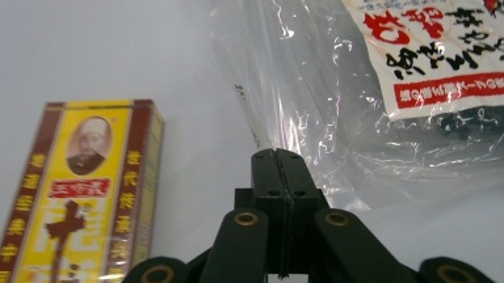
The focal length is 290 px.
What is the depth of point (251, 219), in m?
0.074
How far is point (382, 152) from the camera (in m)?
0.163
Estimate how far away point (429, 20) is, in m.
0.175
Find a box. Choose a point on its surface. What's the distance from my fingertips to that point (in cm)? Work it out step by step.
Where the fingertips would meet: at (270, 176), depth ≈ 11.4 cm
Box: at (76, 240), depth ≈ 12.5 cm
Forward = object depth - fingertip depth = 12.5 - 11.4 = 1.1 cm
Right of the fingertips ≈ -8.4 cm
Down from the fingertips ≈ 2.9 cm
Total distance = √(forward² + right² + down²) = √(1.1² + (-8.4)² + 2.9²) = 9.0 cm
